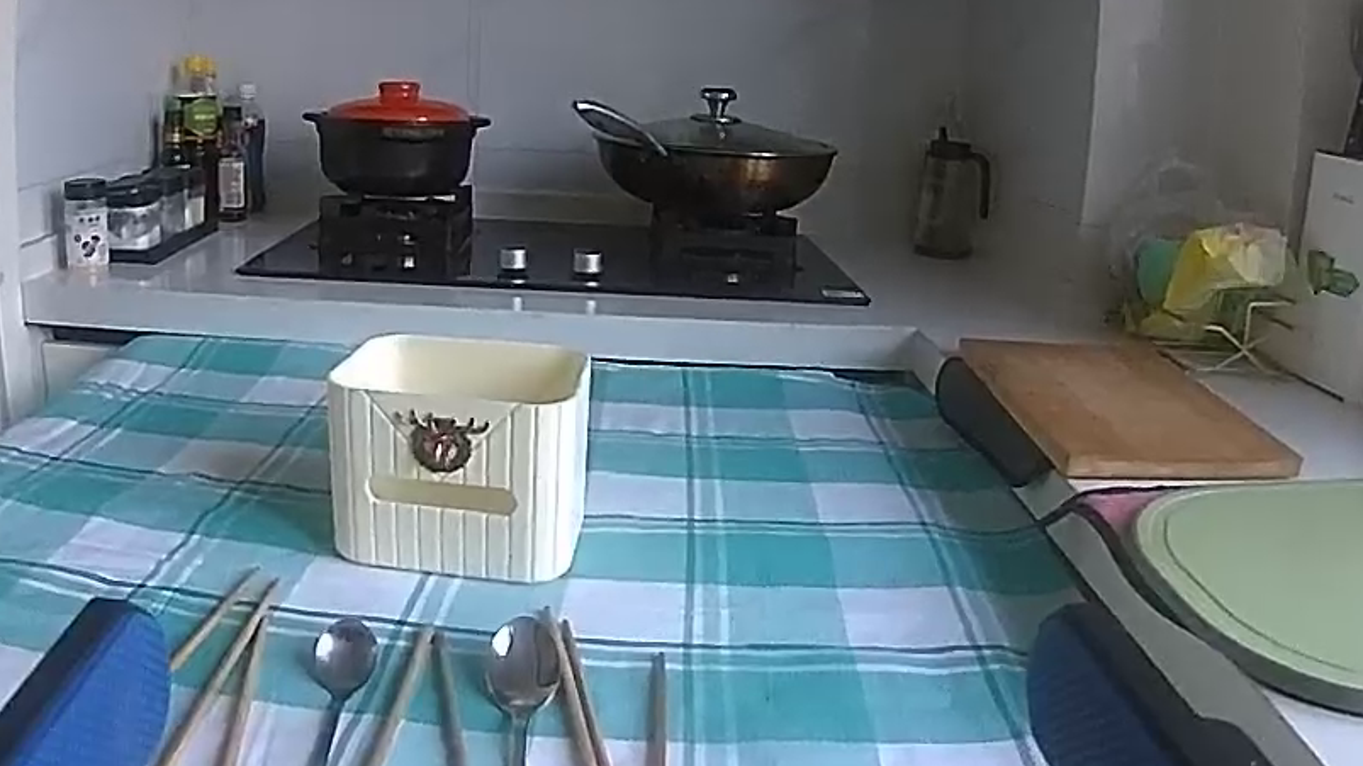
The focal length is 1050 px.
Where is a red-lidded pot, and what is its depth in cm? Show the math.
Pixel: (381, 143)
Endpoints: (318, 138), (472, 138)
Apparent span = 472 - 318 = 154 px
Actual span ≈ 20.6 cm
Distance = focal length × actual span / apparent span = 1050 × 20.6 / 154 = 140.5 cm
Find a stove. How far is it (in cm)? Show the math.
Pixel: (391, 243)
Endpoints: (303, 230), (832, 261)
Apparent span = √((832 - 303)² + (261 - 230)²) = 530 px
Actual span ≈ 71.7 cm
Distance = focal length × actual span / apparent span = 1050 × 71.7 / 530 = 142.0 cm
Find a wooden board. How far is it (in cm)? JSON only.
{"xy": [1107, 411], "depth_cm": 78.1}
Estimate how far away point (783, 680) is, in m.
0.560
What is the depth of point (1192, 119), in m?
1.120
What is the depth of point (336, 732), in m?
0.491
